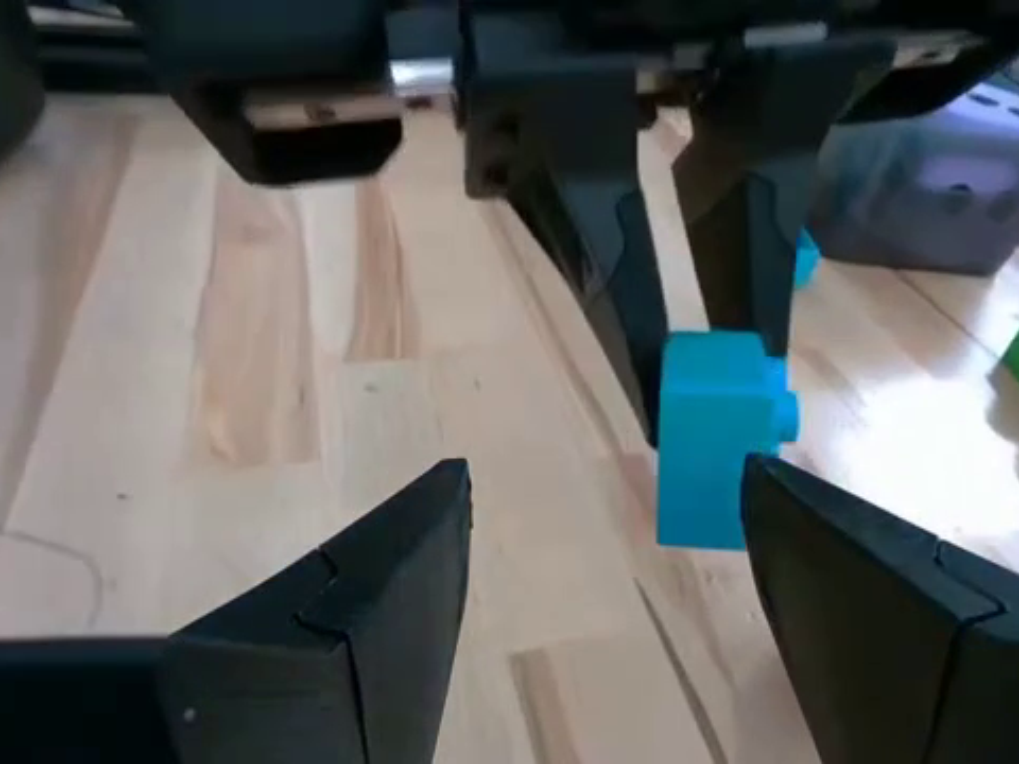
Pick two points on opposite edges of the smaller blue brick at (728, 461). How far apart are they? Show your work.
Actual span ≈ 4.1 cm
Endpoints: (728, 332), (728, 548)
Span in the image = 548 - 332 = 216 px
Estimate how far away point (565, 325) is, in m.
0.309
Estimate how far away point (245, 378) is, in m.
0.256
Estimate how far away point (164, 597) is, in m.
0.188
